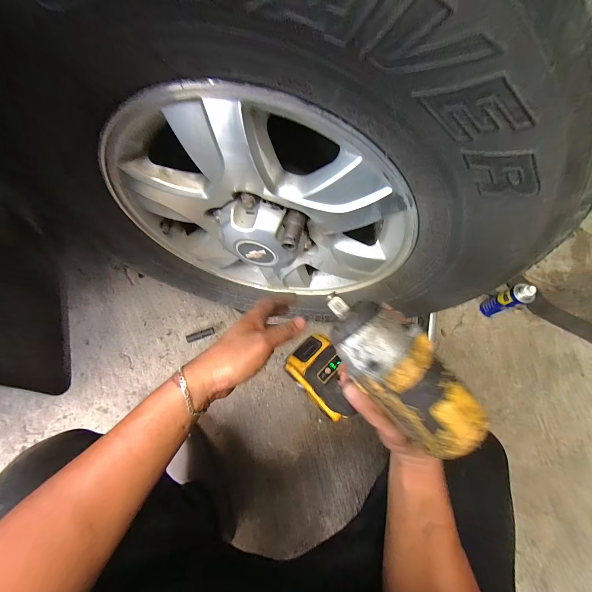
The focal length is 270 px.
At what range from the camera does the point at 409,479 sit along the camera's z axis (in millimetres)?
271

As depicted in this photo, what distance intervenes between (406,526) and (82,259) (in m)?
1.012

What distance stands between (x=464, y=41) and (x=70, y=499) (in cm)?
39.4

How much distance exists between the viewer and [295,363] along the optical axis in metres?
0.363

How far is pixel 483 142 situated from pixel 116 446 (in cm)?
36.1

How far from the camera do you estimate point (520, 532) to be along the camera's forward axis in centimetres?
61.3

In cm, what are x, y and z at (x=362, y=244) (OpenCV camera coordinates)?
(10.5, -8.1, 41.9)

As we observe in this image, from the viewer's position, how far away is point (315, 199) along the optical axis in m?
0.320

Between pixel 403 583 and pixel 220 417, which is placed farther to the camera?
pixel 220 417

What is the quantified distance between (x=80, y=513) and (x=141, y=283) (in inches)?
29.12

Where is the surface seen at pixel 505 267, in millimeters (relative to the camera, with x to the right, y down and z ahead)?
(244, -34, 311)

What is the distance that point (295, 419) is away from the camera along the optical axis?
70.4 cm

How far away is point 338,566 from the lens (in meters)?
0.302

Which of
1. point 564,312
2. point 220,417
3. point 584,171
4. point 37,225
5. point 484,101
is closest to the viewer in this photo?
point 484,101

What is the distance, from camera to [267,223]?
355 millimetres

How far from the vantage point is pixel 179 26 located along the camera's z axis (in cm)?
15.9

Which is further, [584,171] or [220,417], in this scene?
[220,417]

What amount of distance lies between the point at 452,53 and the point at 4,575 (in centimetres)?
41.9

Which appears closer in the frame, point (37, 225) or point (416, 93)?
point (416, 93)

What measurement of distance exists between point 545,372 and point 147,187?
1.023 metres

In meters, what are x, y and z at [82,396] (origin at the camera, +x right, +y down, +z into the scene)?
(-0.585, 0.275, 0.731)

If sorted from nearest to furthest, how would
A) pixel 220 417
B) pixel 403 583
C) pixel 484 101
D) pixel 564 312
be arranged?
pixel 484 101 → pixel 403 583 → pixel 220 417 → pixel 564 312

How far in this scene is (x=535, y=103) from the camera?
0.522ft
